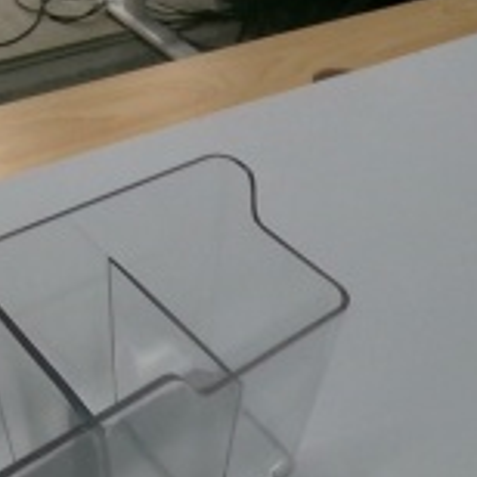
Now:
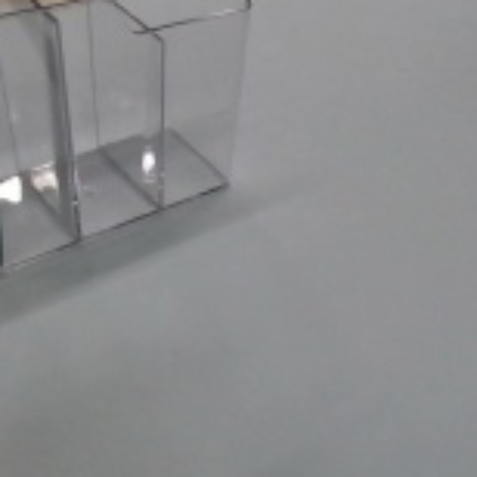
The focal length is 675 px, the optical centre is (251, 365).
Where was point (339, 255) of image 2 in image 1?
out of view
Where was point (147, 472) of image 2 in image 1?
out of view
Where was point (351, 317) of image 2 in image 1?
out of view
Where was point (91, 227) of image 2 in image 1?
out of view
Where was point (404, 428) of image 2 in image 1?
out of view
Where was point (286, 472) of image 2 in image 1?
out of view
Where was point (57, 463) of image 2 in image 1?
out of view
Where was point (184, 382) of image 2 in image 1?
out of view
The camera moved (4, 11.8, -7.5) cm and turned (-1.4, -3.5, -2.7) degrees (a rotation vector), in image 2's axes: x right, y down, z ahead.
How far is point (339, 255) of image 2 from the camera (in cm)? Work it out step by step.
Same point in image 1: out of view, so can't triangulate
Estimated depth: about 30.4 cm
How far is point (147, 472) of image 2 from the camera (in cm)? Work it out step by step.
Same point in image 1: out of view, so can't triangulate
Estimated depth: about 22.4 cm
